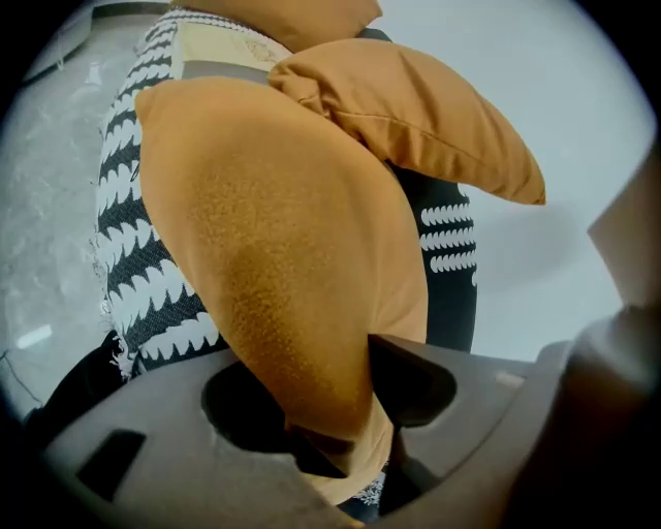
The range from the camera to pixel (411, 201) is 385 mm.
In camera coordinates, pixel (448, 208) has a depth of 353 mm.
From pixel (411, 201) to pixel (457, 269) it is 235 mm.
Pixel (471, 215) has a depth from the camera of 352 mm.
The direct distance between pixel (471, 215) and pixel (422, 201) works out to 161 mm.
From where the picture was taken, pixel (450, 280) is about 393 mm away.
Along the camera's viewing axis, pixel (437, 251) is 390 mm out.
The Euclidean distance from pixel (448, 208) to pixel (450, 280) measures 208 mm.
